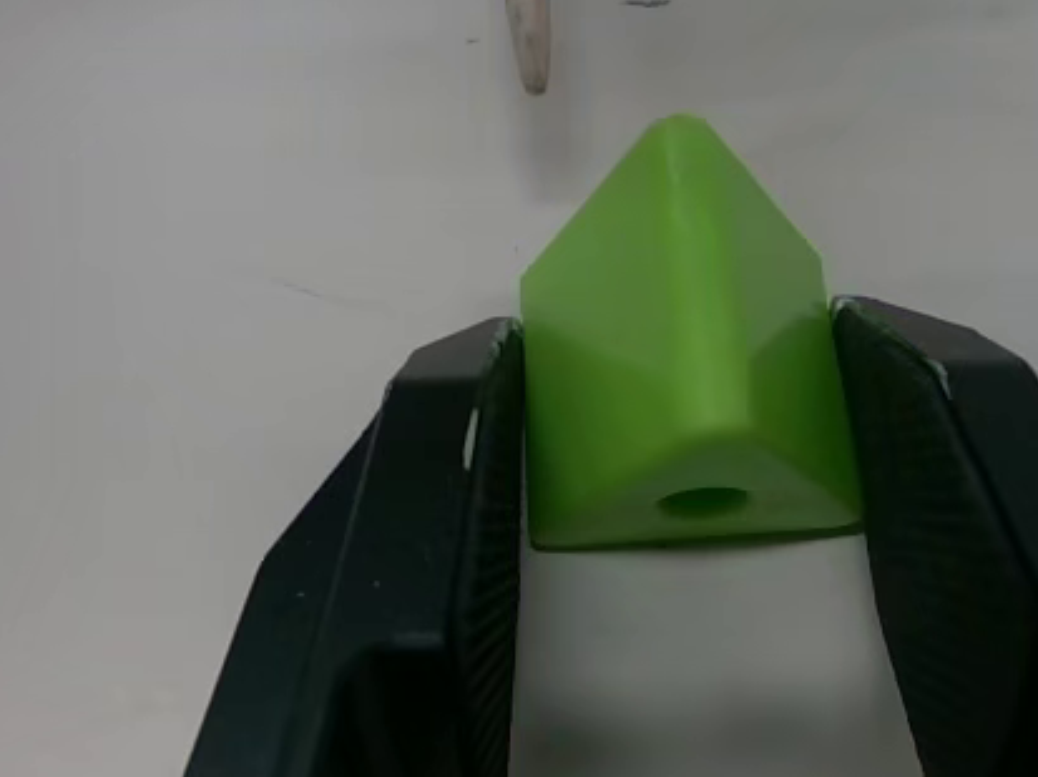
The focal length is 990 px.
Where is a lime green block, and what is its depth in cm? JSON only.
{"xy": [679, 348], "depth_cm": 7.8}
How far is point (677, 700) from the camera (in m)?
0.085
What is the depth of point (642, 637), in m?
0.088
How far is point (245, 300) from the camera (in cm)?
10.4
